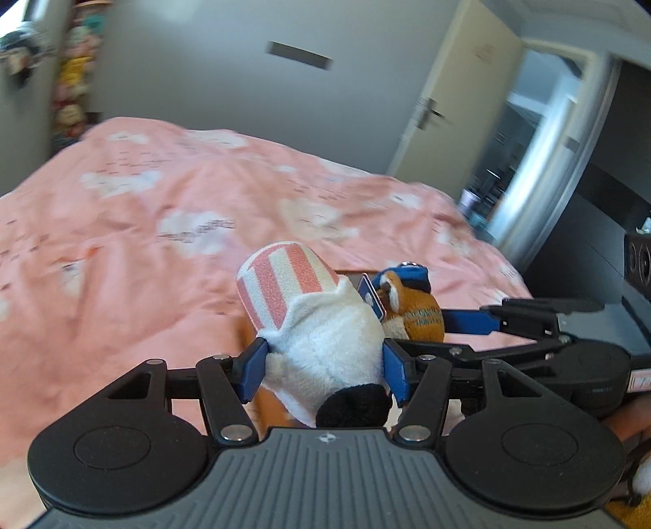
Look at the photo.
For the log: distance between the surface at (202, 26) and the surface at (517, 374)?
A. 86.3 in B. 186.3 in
A. 86.3 in
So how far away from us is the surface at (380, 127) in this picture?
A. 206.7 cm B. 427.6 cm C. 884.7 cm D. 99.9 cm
A. 206.7 cm
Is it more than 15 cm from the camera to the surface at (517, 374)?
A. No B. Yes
A. No
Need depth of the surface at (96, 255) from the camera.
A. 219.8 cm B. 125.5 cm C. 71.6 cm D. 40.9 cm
D. 40.9 cm
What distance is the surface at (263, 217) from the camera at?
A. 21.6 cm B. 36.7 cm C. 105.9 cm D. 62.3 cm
D. 62.3 cm
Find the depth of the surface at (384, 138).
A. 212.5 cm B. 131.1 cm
A. 212.5 cm
